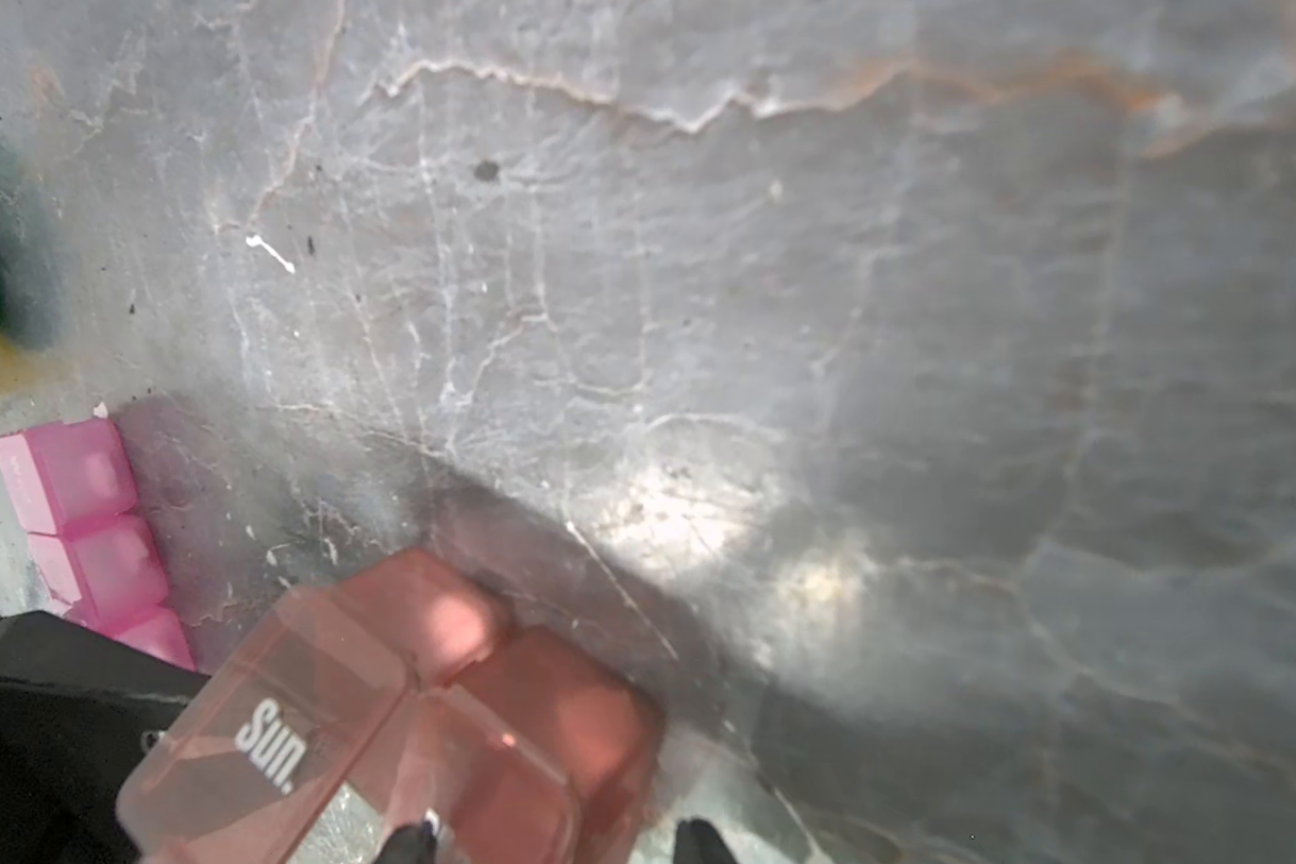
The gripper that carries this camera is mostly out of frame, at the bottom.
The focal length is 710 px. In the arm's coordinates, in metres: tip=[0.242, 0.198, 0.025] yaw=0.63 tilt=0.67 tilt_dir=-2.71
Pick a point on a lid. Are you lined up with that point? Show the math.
Lid: pixel (220, 805)
Where the gripper would land if it went straight down: (556, 855)
Error right in the picture ~ -0.037 m
Error up in the picture ~ 0.006 m
Picture right, in the arm's axes = (cos(yaw), sin(yaw)) = (cos(0.63), sin(0.63)) = (0.808, 0.589)
Picture up, in the arm's axes = (-sin(yaw), cos(yaw)) = (-0.589, 0.808)
Move = error right * picture right + error up * picture up = -0.037 * (0.808, 0.589) + 0.006 * (-0.589, 0.808) = (-0.033, -0.017) m
Goal = tip + move = (0.242, 0.198) + (-0.033, -0.017) = (0.209, 0.181) m
Length of the move = sqrt((-0.033)**2 + (-0.017)**2) = 0.037 m
Lined up (within 0.02 m)? 0.037 >= 0.02, so no
